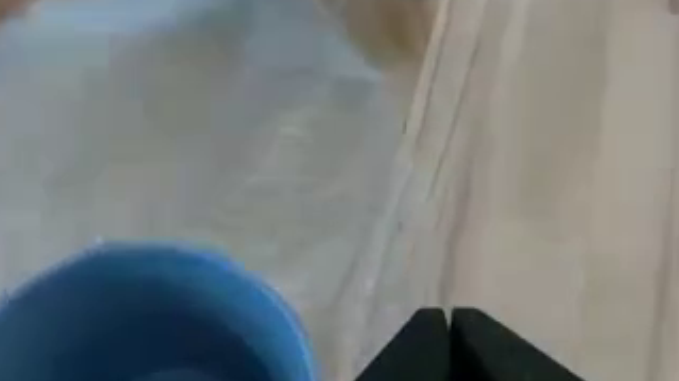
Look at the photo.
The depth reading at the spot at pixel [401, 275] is 0.29 m.
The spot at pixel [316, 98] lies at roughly 0.33 m from the camera.
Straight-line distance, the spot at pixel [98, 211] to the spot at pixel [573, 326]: 0.20 m.
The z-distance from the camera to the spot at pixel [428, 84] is 0.34 m.
